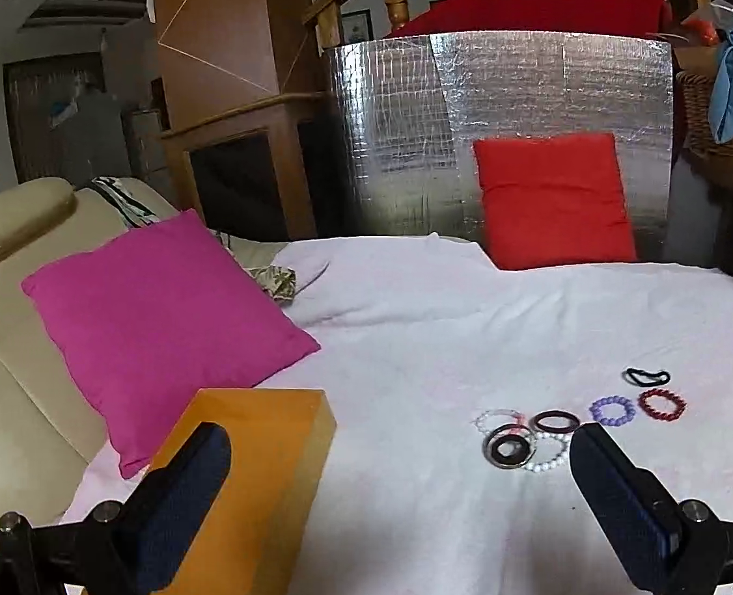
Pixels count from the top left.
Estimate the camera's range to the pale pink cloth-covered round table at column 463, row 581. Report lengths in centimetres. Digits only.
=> 28.6
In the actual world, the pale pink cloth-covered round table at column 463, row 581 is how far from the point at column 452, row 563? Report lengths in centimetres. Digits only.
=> 2.2
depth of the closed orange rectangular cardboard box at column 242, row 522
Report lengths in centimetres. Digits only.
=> 37.9
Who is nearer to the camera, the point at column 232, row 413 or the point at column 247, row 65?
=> point at column 232, row 413
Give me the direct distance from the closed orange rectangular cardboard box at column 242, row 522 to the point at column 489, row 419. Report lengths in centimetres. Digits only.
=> 32.1
